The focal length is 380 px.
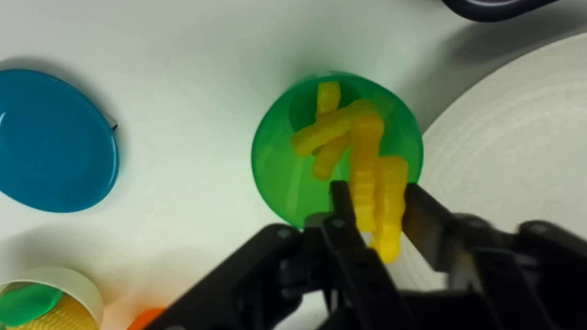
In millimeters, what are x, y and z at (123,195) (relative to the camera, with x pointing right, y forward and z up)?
(-119, 270, -22)

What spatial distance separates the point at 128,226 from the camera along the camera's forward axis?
28.1 cm

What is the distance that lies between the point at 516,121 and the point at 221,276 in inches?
8.42

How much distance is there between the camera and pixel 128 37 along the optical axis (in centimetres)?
22.5

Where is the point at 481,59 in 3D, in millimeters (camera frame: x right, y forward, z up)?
(113, 224, 63)

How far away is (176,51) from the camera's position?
0.744 ft

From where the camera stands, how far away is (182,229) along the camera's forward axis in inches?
11.04

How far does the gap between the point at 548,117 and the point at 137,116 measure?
0.26 metres

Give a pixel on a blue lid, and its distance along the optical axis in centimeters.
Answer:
(41, 141), 25.0 centimeters

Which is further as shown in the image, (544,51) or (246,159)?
(246,159)

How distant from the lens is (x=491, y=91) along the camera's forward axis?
0.722 feet

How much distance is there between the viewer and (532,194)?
25.4 cm

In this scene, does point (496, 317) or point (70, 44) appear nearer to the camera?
point (496, 317)

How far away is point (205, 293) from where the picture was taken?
0.09 metres

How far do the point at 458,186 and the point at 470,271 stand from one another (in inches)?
6.71

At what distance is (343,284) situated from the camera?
0.09m

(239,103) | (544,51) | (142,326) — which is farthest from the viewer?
(142,326)
